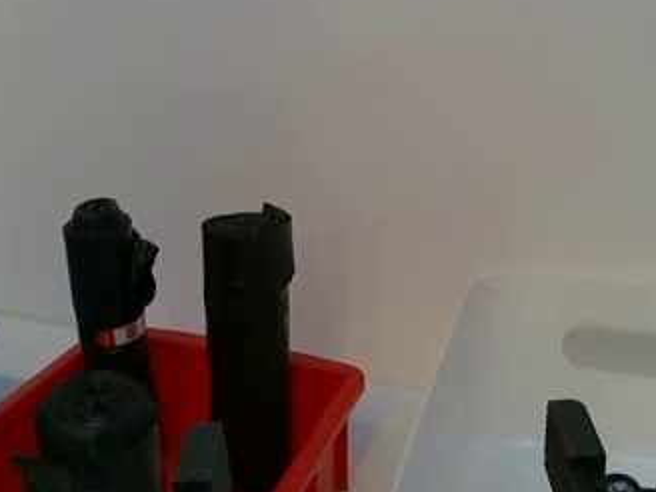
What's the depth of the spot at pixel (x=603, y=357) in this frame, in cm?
47.2 centimetres
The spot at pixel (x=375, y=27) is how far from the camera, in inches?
18.9 inches
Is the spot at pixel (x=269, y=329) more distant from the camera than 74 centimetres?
no
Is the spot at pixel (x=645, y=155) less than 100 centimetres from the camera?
yes
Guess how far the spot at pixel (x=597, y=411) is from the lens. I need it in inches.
18.9 inches
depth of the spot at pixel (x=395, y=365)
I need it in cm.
56.8 centimetres
